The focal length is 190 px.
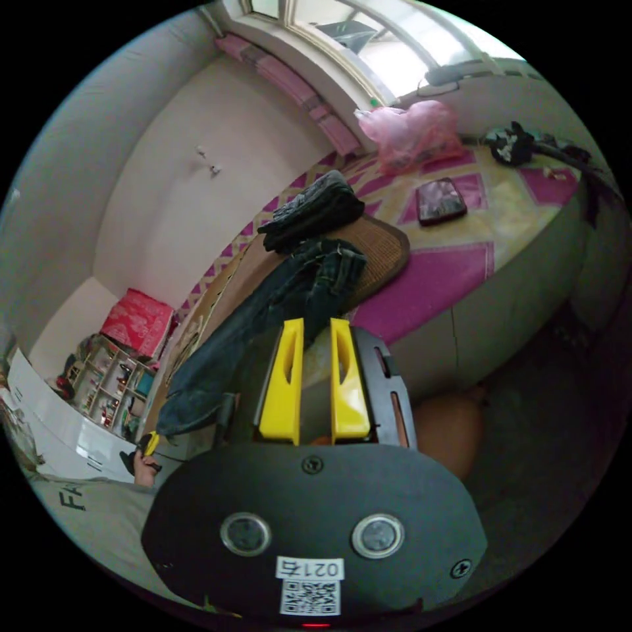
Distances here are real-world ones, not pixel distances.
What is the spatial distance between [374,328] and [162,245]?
9.585ft

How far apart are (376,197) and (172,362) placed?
4.472 feet

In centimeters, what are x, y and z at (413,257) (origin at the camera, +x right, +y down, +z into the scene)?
(15.9, -10.6, 27.5)

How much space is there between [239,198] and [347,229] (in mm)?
1944

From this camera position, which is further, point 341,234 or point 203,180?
point 203,180

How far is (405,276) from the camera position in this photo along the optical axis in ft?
0.883

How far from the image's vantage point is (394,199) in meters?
0.433

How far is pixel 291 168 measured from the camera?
63.12 inches

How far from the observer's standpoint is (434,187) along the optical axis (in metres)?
0.320

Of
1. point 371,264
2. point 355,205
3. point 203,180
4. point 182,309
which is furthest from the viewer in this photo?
point 182,309

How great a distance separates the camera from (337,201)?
483 millimetres

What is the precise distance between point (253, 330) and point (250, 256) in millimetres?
1073

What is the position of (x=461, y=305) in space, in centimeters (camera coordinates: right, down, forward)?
(18.3, -2.1, 19.6)

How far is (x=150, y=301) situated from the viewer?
2298mm

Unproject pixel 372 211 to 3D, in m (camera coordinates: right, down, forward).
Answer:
(0.159, -0.316, 0.470)

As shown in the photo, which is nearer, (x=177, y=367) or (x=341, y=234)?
(x=341, y=234)

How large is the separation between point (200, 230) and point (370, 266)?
7.988 ft

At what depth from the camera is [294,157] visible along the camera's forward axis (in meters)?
1.524

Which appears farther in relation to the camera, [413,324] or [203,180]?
[203,180]

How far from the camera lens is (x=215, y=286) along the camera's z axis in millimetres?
1756

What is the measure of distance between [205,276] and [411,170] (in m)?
2.610

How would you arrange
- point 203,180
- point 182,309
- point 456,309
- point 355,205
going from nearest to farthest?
point 456,309, point 355,205, point 203,180, point 182,309

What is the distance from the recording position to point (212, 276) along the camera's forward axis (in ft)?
7.500
